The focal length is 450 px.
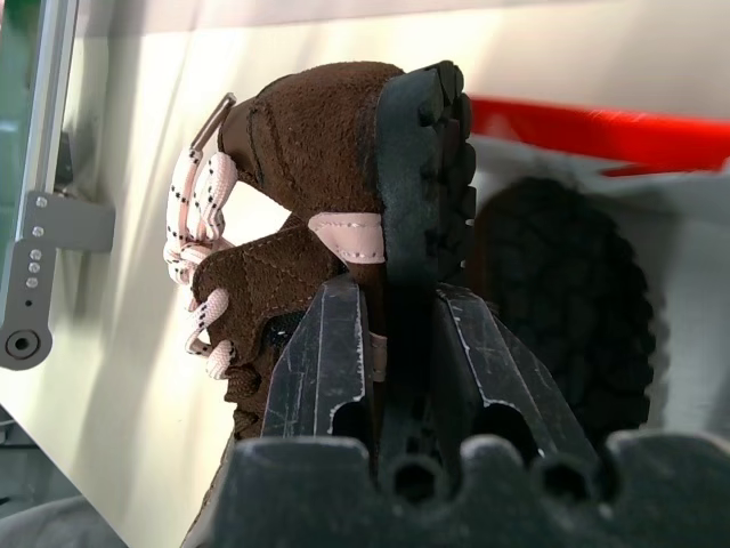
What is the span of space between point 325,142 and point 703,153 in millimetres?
93

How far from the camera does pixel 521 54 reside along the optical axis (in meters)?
0.203

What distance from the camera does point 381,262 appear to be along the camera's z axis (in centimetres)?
9.3

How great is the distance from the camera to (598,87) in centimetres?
18.4

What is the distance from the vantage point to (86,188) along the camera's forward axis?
0.414 meters

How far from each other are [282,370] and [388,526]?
2.8 centimetres

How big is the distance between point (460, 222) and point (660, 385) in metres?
0.097

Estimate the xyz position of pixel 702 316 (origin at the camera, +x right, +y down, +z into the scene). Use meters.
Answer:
(0.108, 0.014, 0.139)

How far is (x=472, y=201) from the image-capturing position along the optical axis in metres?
0.104

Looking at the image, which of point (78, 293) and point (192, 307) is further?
point (78, 293)

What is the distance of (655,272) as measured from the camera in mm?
147

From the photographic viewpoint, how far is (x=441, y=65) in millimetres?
90

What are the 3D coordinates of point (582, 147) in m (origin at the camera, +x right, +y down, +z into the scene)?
(0.066, -0.037, 0.132)

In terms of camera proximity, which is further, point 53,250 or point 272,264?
point 53,250

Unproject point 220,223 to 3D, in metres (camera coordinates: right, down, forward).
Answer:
(-0.040, -0.014, 0.130)

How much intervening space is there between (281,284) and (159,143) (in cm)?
30.3

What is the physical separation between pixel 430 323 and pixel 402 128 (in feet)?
0.126

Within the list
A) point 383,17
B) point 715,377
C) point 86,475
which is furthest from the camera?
point 86,475

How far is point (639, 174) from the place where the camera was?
131 mm

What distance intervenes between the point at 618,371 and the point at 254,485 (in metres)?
0.129

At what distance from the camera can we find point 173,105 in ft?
1.180

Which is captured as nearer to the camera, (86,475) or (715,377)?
(715,377)

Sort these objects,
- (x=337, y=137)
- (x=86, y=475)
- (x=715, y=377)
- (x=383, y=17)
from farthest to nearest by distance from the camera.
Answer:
(x=86, y=475) > (x=383, y=17) > (x=715, y=377) > (x=337, y=137)
